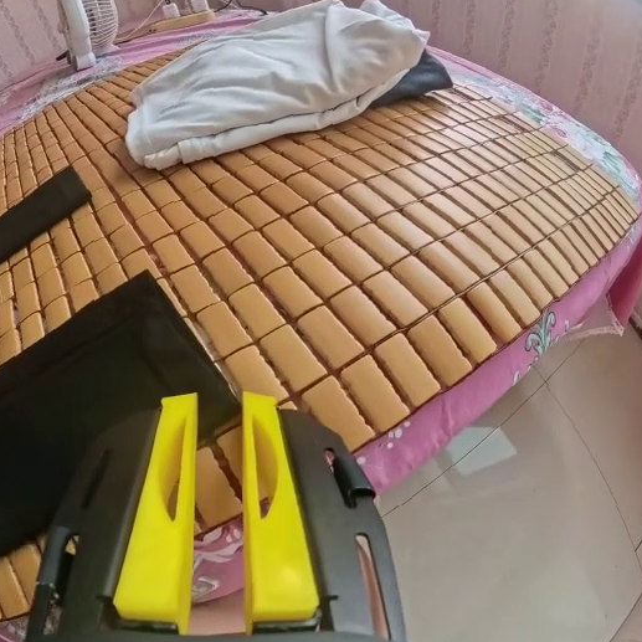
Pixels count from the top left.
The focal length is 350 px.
Question: How far apart, point to point, are the mat at x=363, y=262 and the surface at x=374, y=149? In millimetres, please.
Answer: As the crow flies, the mat at x=363, y=262 to the surface at x=374, y=149 is 153 millimetres.

Question: What distance separates the surface at x=389, y=345 from the camera? In millimetres, please.
Answer: The distance from the camera to the surface at x=389, y=345 is 201 millimetres.

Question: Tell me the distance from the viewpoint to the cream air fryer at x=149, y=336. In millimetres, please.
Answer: I can't tell, because I don't see any cream air fryer.

